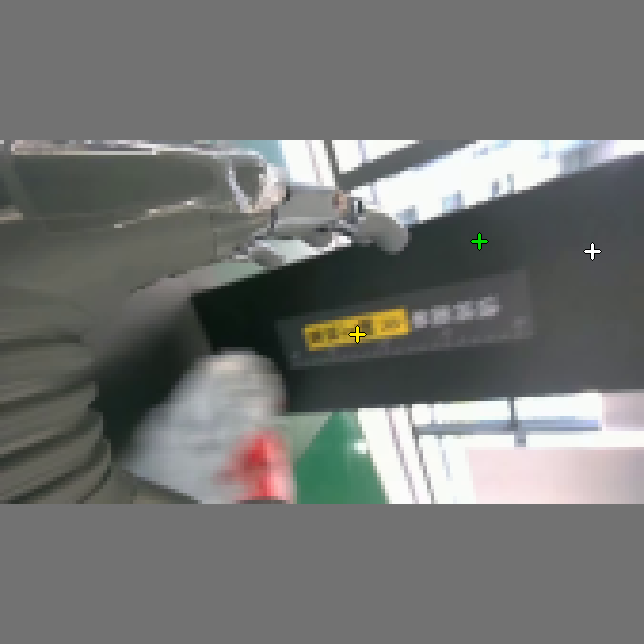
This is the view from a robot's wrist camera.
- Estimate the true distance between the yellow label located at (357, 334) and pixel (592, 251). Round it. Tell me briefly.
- approx 14 centimeters
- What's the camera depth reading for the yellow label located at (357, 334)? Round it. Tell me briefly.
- I'd say 24 centimeters.
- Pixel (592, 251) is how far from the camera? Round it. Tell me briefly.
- Roughly 16 centimeters from the viewpoint.
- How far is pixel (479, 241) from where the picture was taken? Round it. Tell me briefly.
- I'd estimate 18 centimeters.
